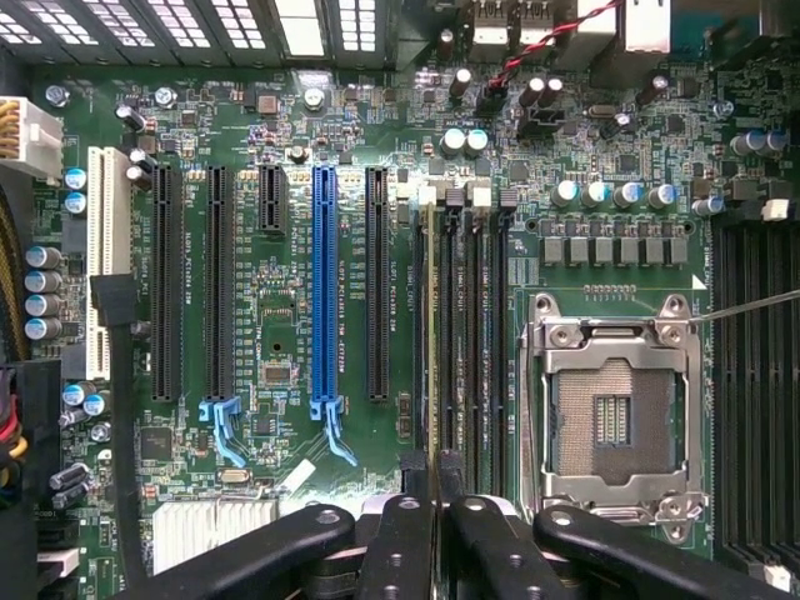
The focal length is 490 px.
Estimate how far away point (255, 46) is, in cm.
18.2
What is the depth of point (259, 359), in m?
0.195
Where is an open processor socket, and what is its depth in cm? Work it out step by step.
Location: (613, 419)
Edges: (528, 417), (702, 419)
Size in the image = √((702 − 528)² + (419 − 417)²) = 174 px
True size ≈ 7.3 cm
Depth = focal length × true size / size in the image = 490 × 7.3 / 174 = 20.6 cm
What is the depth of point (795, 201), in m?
0.188
